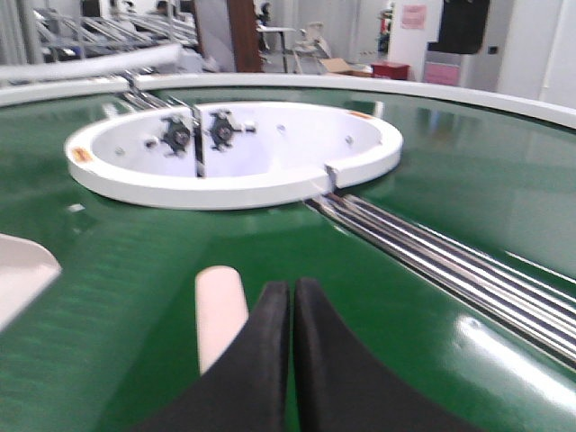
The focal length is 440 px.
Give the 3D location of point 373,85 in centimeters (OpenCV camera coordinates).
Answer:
(29.7, -40.5, 158.0)

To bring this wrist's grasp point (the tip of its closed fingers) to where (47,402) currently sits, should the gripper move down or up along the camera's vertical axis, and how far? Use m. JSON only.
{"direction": "down", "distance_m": 0.120}

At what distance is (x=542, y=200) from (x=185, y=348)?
58.8 centimetres

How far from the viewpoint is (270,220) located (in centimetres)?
61.5

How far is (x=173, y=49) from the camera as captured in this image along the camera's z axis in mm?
1910

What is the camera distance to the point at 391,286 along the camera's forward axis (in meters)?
0.48

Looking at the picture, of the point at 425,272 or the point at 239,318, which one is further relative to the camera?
the point at 425,272

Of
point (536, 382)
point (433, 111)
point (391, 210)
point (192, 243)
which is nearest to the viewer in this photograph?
point (536, 382)

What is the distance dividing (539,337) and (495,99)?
3.552ft

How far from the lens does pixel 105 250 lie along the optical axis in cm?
53.5

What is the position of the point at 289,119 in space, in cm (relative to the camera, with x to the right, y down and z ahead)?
(-0.1, -21.0, 114.9)

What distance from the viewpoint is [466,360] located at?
1.245ft

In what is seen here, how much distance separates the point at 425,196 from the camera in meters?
0.71

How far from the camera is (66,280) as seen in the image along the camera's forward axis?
1.569ft

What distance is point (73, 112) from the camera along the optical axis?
47.20 inches

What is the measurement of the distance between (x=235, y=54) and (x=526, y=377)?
1.90 m

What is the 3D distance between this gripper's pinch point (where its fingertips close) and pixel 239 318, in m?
0.23

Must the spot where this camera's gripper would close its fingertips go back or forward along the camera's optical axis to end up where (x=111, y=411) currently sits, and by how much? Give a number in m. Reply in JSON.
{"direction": "forward", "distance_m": 0.205}

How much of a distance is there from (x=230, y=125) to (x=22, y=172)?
0.50m

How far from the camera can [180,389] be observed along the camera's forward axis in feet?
1.14

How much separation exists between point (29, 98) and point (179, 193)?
3.085ft

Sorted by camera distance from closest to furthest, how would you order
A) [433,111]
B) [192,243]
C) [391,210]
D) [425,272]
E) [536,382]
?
[536,382] → [425,272] → [192,243] → [391,210] → [433,111]

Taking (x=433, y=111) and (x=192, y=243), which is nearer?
(x=192, y=243)

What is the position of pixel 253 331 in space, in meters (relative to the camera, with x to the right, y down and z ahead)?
(-0.007, 0.027, 0.091)

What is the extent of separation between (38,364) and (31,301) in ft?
0.32

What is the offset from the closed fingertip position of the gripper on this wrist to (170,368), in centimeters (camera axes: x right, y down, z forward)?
(-9.8, 10.8, 24.6)
